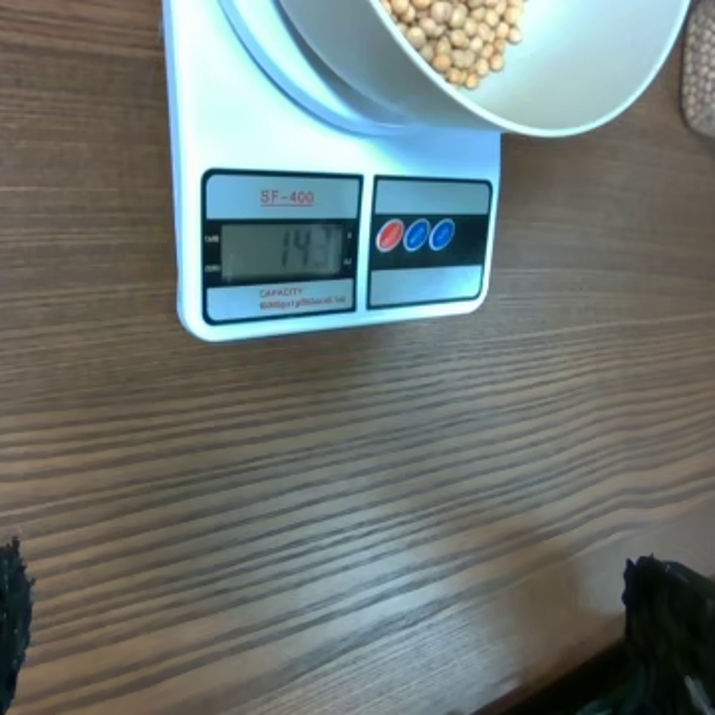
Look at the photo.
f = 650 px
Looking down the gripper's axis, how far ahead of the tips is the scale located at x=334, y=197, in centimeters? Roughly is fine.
18 cm

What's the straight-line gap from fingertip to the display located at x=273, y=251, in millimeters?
166 mm

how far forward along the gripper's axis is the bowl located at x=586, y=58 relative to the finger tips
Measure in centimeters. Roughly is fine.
19 cm

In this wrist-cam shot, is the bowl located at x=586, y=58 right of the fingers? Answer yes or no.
yes

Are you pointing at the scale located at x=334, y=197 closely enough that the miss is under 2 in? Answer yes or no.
yes

